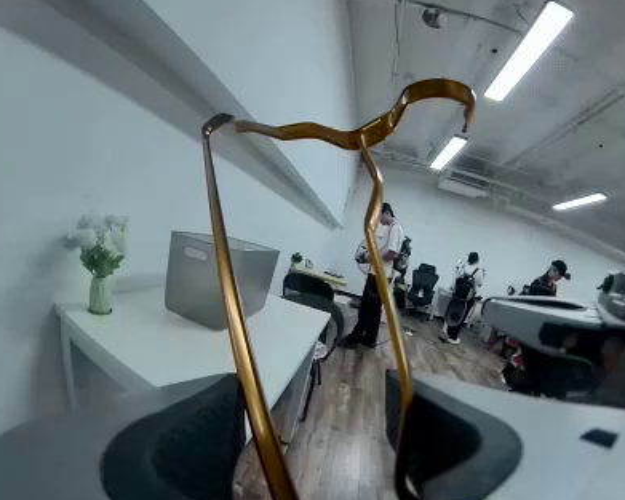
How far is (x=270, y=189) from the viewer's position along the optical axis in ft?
5.226

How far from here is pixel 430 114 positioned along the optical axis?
3132 millimetres

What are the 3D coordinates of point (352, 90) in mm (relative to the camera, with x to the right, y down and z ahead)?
(480, -1927, 2578)

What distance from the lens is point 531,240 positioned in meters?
4.206

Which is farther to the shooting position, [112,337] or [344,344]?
[344,344]

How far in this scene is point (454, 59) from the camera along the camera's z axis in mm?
1955

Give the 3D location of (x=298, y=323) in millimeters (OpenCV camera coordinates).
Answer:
(-52, 268, 855)

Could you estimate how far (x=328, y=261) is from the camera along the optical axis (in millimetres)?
4909

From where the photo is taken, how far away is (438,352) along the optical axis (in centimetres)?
287.5

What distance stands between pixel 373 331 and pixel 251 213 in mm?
2041

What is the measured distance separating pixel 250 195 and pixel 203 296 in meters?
0.856

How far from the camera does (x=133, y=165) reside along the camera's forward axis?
23.79 inches

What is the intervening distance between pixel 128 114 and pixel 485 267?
5682mm

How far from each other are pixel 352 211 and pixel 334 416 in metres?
4.138

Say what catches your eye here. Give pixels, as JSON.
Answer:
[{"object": "hanger", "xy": [242, 379]}]

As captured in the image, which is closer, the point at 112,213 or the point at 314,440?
the point at 112,213

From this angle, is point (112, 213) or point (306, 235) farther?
point (306, 235)

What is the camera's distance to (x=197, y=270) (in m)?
0.616
